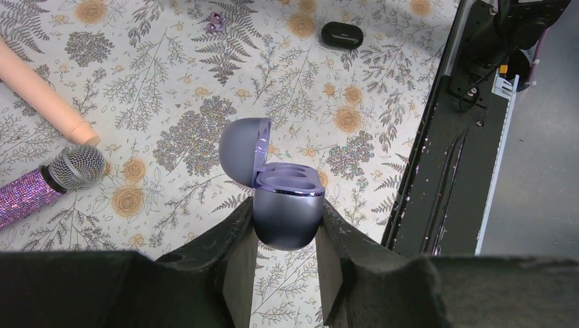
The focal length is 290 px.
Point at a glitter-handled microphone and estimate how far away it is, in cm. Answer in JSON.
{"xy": [75, 169], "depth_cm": 33.4}
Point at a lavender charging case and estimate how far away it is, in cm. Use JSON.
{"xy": [288, 197], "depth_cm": 10.6}
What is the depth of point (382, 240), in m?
0.417
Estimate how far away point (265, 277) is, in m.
0.382
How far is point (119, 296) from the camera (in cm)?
3.2
